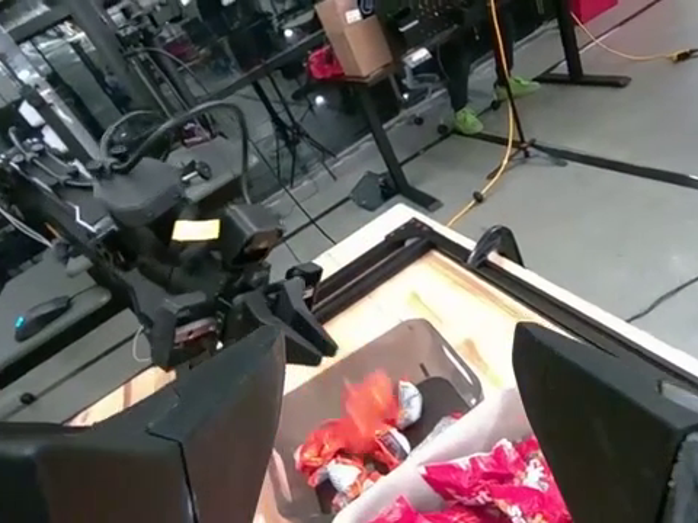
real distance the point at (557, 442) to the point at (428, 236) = 0.65 meters
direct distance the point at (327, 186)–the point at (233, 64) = 1.04 meters
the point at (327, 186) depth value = 3.46 meters
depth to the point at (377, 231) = 0.84 meters
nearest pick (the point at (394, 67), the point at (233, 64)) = the point at (394, 67)
